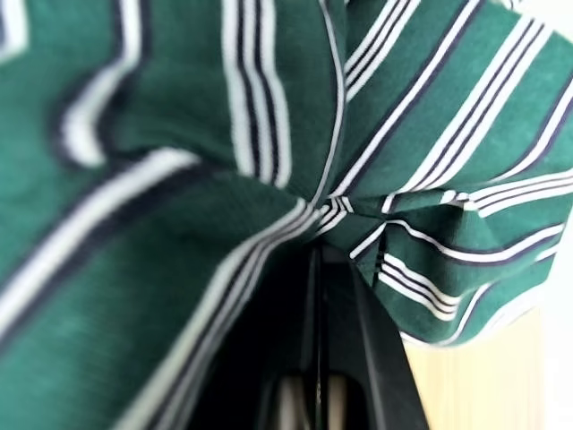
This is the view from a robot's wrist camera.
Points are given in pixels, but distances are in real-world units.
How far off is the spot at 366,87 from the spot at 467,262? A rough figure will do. 7 centimetres
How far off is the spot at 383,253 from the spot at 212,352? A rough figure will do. 7 centimetres
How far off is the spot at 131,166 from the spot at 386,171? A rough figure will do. 7 centimetres
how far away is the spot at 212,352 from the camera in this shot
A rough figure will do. 6 centimetres
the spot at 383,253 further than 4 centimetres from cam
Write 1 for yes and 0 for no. 1
